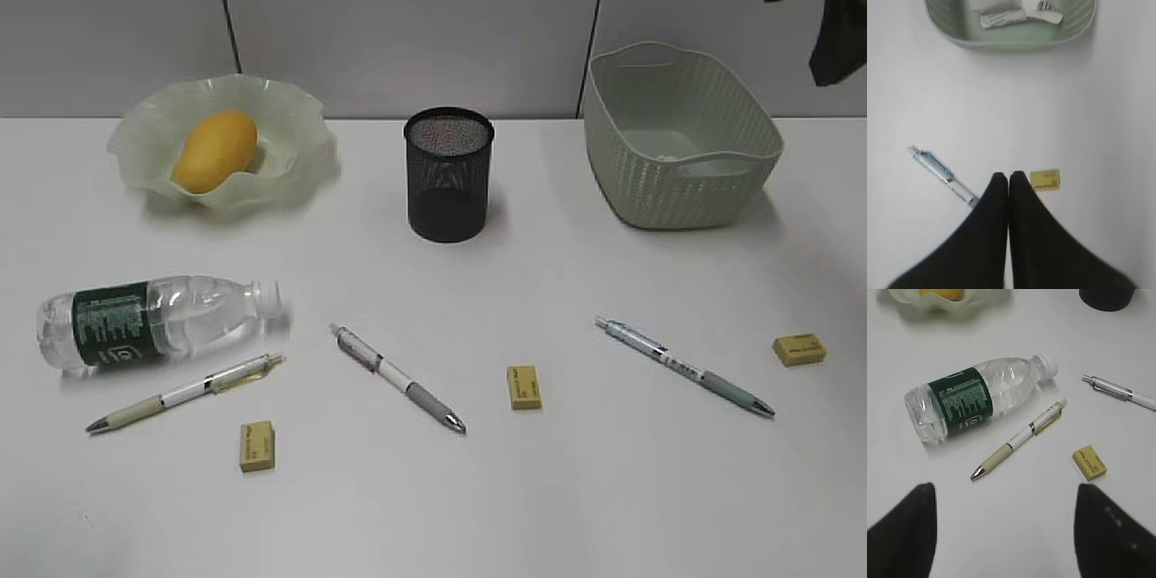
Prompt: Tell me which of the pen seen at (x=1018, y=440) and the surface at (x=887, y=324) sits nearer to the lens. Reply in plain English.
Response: It's the pen seen at (x=1018, y=440).

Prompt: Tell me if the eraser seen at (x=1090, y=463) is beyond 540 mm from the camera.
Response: No

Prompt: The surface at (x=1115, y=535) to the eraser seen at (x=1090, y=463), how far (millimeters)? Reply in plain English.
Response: It comes to 297 mm.

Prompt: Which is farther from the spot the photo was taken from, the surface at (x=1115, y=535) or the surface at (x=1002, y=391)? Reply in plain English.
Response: Looks like the surface at (x=1002, y=391).

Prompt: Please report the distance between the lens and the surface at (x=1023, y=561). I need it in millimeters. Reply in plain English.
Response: Looks like 333 mm.

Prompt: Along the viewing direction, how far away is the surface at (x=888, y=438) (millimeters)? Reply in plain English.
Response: The depth is 391 mm.

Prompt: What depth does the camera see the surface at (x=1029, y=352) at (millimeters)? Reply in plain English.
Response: 472 mm.

